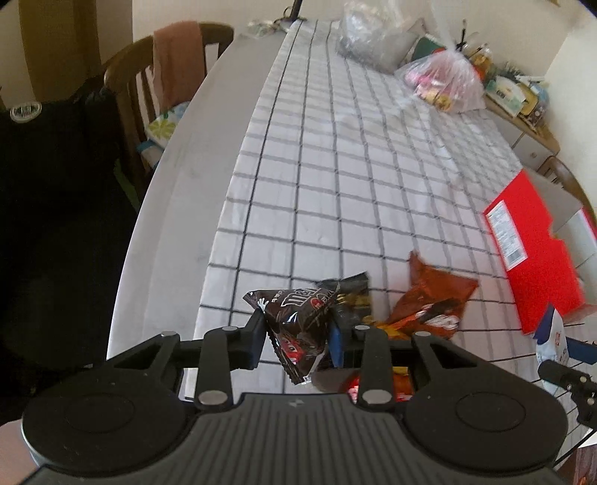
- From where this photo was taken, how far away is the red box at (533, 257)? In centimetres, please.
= 26.9
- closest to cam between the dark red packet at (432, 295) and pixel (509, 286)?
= dark red packet at (432, 295)
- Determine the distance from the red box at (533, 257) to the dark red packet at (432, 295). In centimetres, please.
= 20.7
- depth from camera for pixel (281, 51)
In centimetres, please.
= 54.2
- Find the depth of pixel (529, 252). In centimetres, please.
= 27.7
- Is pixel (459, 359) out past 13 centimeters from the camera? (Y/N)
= N
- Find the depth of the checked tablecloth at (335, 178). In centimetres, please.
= 33.1
